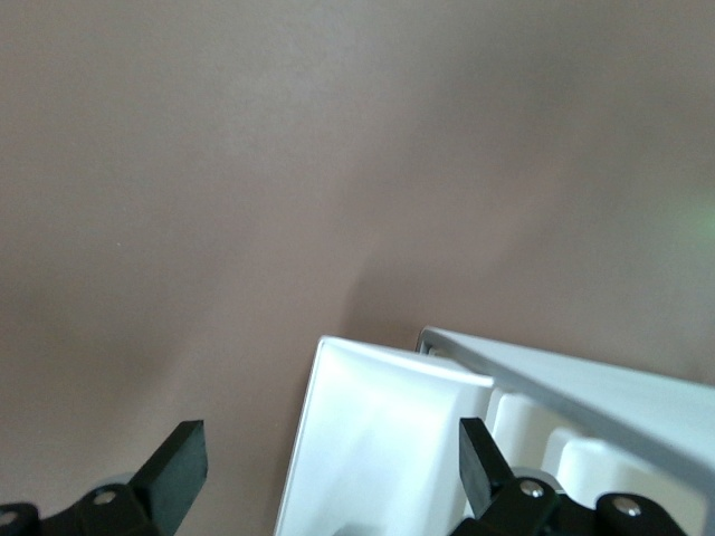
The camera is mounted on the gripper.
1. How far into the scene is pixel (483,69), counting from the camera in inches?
Around 15.8 in
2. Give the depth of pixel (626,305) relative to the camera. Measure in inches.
Around 17.7 in
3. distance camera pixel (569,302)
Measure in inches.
Around 17.1 in
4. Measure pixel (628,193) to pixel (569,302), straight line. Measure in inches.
Around 5.1 in
